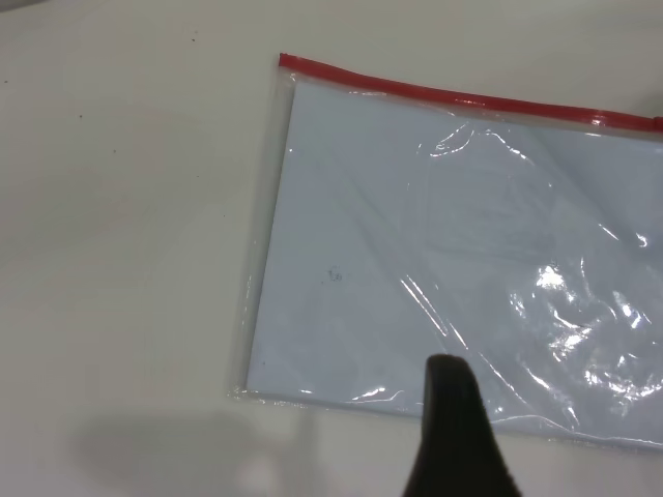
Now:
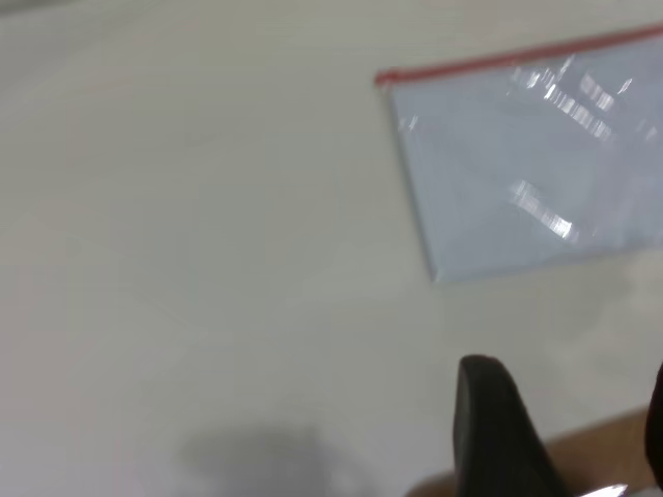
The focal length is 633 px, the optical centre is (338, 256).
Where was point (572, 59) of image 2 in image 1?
out of view
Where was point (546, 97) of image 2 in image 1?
out of view
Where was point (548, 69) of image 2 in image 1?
out of view
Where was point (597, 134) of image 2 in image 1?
out of view
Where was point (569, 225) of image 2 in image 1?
out of view
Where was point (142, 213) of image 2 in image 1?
out of view
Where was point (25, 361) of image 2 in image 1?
out of view
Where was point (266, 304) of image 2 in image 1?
out of view
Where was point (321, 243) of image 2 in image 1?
out of view
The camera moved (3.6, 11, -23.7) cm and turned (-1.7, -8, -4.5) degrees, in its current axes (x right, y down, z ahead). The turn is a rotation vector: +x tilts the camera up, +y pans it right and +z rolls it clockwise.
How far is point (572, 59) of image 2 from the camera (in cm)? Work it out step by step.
In image 1: out of view, so can't triangulate
Depth ≈ 52.6 cm
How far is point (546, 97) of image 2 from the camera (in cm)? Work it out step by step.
In image 1: out of view, so can't triangulate
Depth ≈ 51.6 cm
